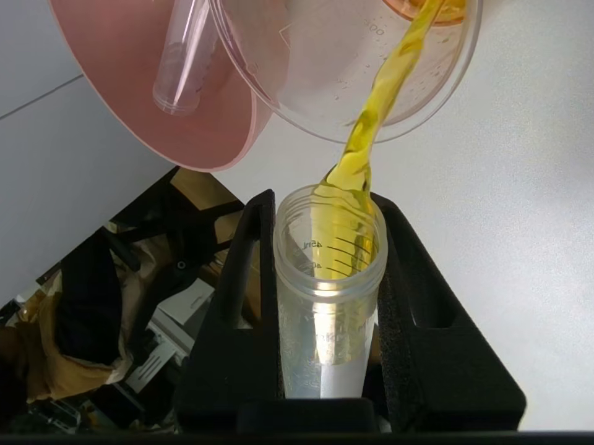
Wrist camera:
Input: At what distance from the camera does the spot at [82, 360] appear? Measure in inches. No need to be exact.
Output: 39 inches
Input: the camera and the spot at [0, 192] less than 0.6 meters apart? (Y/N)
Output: Y
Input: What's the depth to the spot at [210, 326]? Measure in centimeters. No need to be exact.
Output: 8 centimeters
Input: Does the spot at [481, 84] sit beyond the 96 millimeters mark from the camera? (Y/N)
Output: Y
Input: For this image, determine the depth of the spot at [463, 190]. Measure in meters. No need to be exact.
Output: 0.25 meters
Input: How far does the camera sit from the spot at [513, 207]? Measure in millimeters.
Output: 234 millimeters
